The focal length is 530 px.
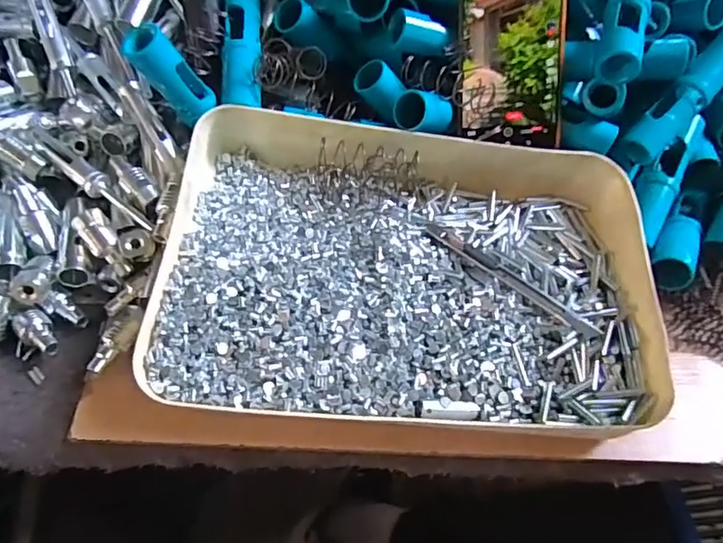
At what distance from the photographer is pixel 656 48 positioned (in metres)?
0.410

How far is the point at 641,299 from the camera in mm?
366

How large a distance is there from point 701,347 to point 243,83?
0.389 meters

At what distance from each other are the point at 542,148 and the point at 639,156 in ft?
0.251

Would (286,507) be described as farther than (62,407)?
Yes

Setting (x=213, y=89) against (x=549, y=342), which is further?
(x=213, y=89)

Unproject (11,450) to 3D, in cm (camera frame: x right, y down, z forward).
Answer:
(-22.1, 11.3, 32.6)

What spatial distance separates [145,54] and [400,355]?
0.835ft

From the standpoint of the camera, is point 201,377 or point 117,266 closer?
point 201,377

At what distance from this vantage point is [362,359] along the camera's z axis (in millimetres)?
326

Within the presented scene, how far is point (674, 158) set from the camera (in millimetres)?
432

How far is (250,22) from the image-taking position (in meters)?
0.414

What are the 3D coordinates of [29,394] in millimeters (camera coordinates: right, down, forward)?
(-222, 82, 345)

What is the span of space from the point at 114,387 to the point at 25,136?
0.673 ft

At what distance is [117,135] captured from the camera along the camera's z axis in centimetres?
40.0

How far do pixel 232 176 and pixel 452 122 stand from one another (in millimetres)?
178

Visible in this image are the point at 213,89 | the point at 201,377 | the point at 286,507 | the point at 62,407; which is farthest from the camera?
the point at 286,507

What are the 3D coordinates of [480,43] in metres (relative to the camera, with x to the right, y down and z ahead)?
(0.090, -0.173, 0.405)

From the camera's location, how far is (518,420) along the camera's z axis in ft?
1.060

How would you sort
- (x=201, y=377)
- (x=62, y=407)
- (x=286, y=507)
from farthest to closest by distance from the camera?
1. (x=286, y=507)
2. (x=62, y=407)
3. (x=201, y=377)

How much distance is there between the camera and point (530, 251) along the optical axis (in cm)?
41.5

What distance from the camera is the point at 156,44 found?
34.0 centimetres
